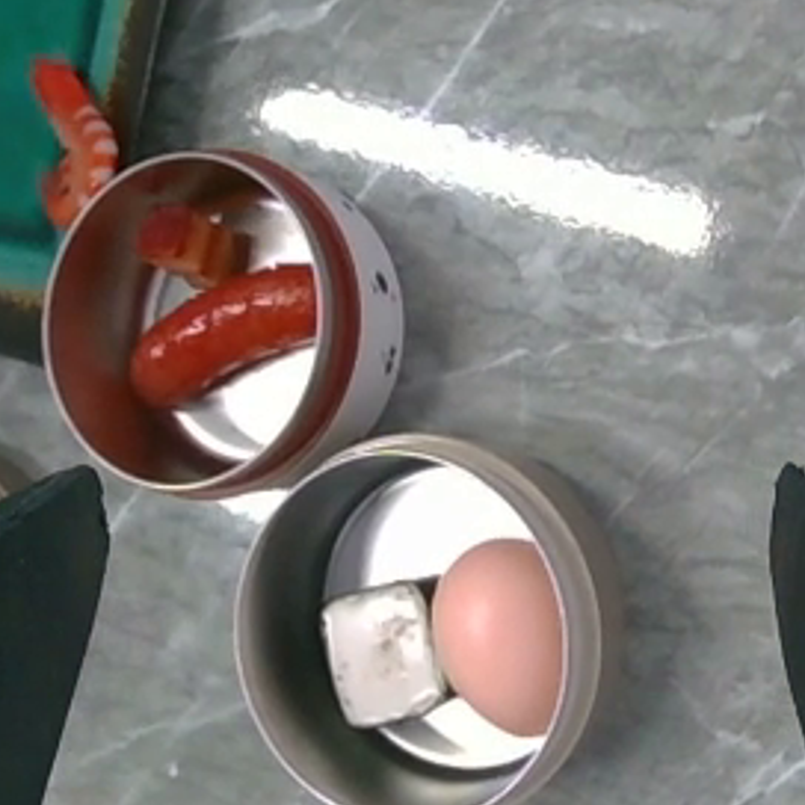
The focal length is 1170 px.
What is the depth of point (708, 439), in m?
0.362
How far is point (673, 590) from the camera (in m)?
0.363
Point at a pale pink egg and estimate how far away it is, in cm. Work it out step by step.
Location: (492, 611)
Opposite edges: (497, 540), (497, 726)
Apparent size = 726 - 540 = 186 px
Physical size ≈ 5.4 cm
Distance = focal length * physical size / apparent size = 1170 * 5.4 / 186 = 34.0 cm
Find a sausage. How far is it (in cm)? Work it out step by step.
Location: (229, 329)
Opposite edges: (205, 294), (242, 368)
Apparent size = sqrt((242 - 205)^2 + (368 - 294)^2) = 83 px
Physical size ≈ 2.8 cm
Distance = focal length * physical size / apparent size = 1170 * 2.8 / 83 = 39.5 cm
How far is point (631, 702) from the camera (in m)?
0.366
